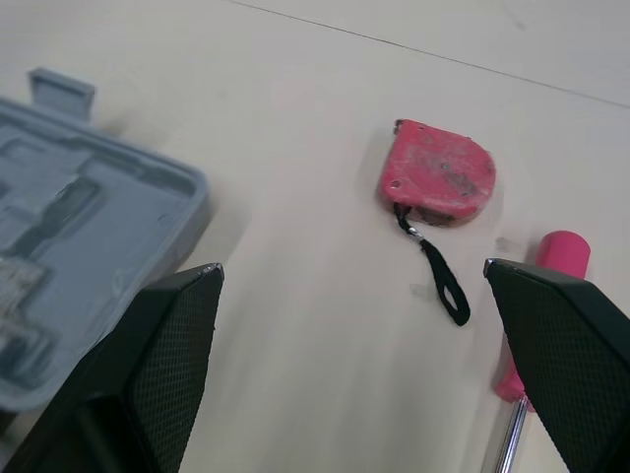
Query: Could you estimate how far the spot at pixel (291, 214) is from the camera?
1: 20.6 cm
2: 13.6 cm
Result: 1
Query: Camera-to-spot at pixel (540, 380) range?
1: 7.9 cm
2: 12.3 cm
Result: 1
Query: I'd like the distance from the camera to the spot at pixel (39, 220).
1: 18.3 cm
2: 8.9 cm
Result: 1
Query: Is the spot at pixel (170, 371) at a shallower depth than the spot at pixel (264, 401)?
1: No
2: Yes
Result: 2
